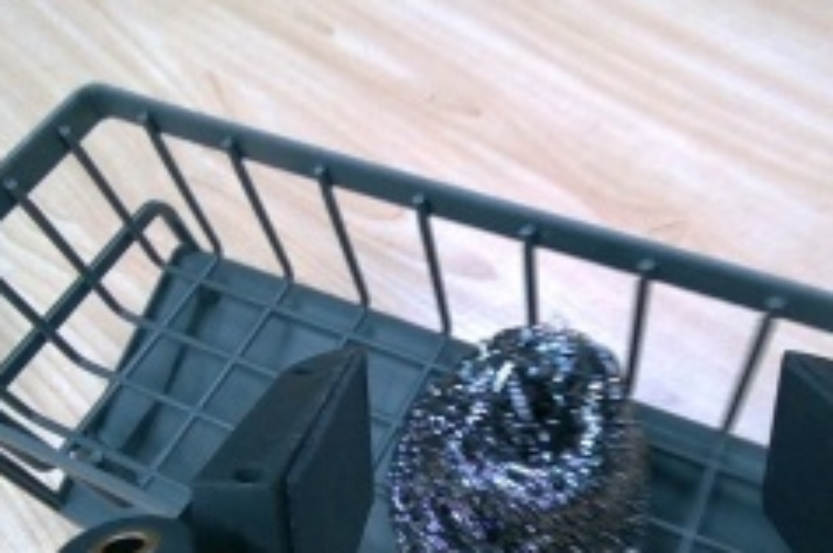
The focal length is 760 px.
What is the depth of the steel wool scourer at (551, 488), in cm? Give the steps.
True size ≈ 4.9 cm
Edge pixels: (390, 488), (642, 488)
Size in pixels = 642 - 390 = 252 px
Distance from the camera = focal length · true size / size in pixels = 760 · 4.9 / 252 = 14.8 cm
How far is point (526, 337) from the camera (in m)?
0.15
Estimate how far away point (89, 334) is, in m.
0.29
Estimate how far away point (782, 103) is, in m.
0.33
